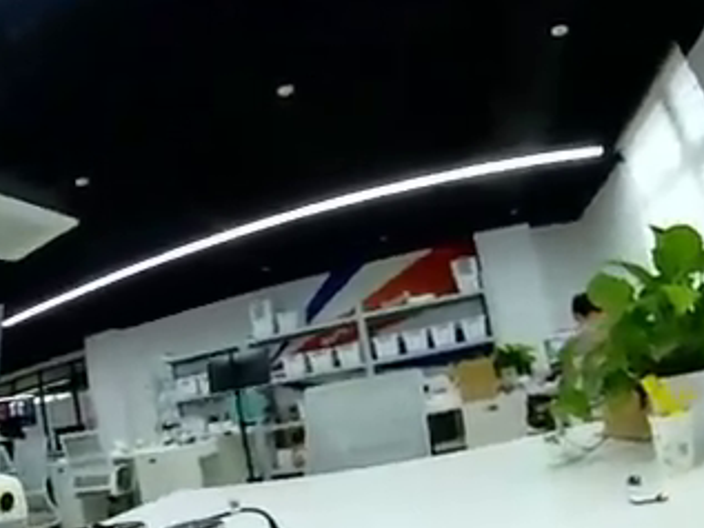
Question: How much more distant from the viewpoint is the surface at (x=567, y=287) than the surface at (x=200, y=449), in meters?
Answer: Around 1.55 metres deeper.

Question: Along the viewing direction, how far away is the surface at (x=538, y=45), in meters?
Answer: Roughly 2.57 metres from the viewpoint.

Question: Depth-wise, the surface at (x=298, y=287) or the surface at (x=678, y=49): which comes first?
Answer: The surface at (x=678, y=49), I think.

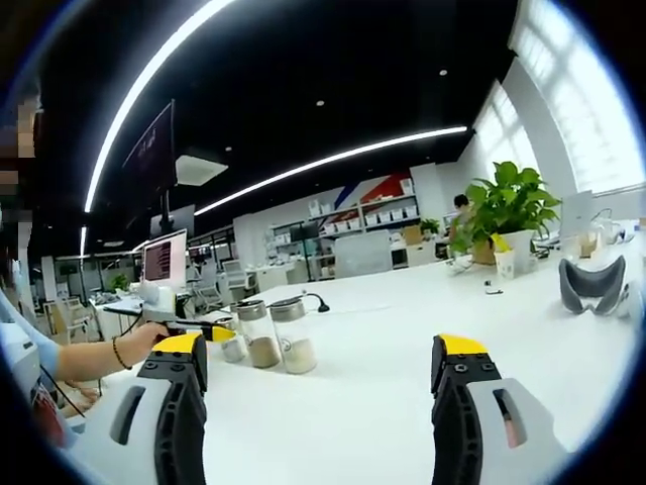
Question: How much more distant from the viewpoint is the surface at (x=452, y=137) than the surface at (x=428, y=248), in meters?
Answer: Around 0.95 metres deeper.

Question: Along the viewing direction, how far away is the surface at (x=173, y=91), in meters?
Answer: Roughly 1.32 metres from the viewpoint.

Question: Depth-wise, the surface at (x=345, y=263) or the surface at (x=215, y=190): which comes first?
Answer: The surface at (x=345, y=263), I think.

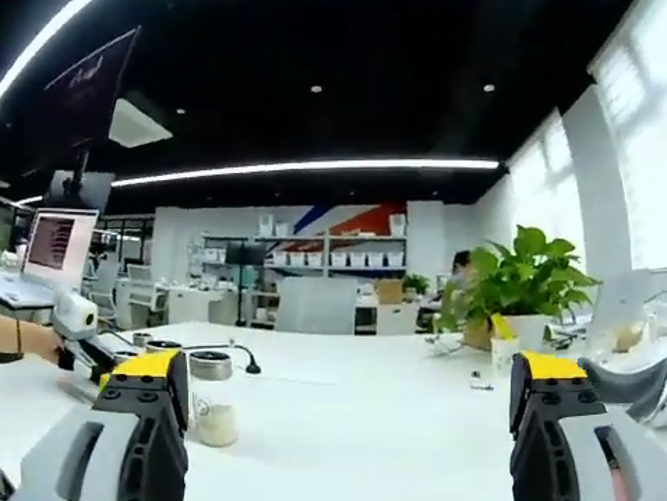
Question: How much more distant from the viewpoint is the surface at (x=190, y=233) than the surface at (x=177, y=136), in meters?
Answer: Around 2.48 metres deeper.

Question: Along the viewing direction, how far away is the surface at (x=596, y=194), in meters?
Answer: Roughly 1.81 metres from the viewpoint.

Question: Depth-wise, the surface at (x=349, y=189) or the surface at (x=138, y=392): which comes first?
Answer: The surface at (x=138, y=392), I think.

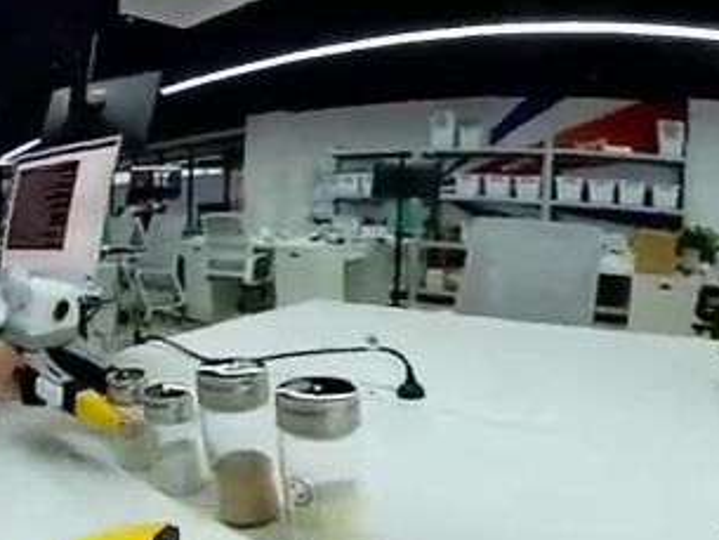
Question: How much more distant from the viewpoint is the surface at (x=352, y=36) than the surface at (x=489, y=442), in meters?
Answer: Around 3.55 metres deeper.

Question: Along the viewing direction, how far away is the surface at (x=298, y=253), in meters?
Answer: Roughly 3.86 metres from the viewpoint.

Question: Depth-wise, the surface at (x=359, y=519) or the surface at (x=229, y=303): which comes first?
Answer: The surface at (x=359, y=519), I think.

